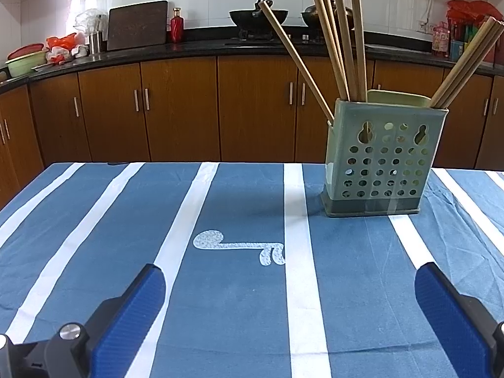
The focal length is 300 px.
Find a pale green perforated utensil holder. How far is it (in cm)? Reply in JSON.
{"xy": [381, 140], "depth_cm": 32.4}
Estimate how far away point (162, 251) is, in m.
0.298
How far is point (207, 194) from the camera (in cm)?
40.3
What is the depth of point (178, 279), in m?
0.264
